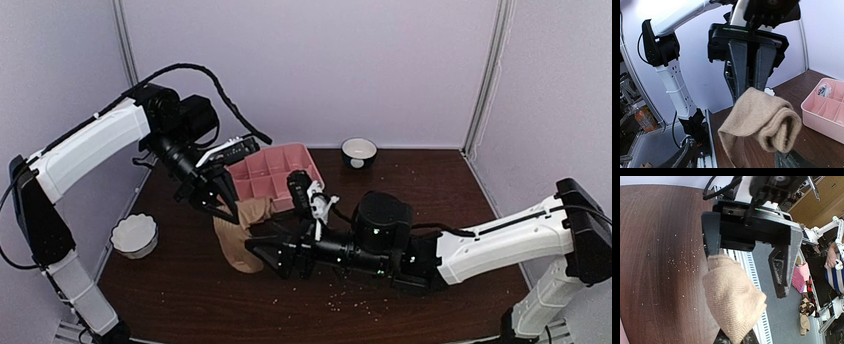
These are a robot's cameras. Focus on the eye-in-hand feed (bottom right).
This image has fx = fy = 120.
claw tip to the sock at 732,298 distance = 4.0 centimeters
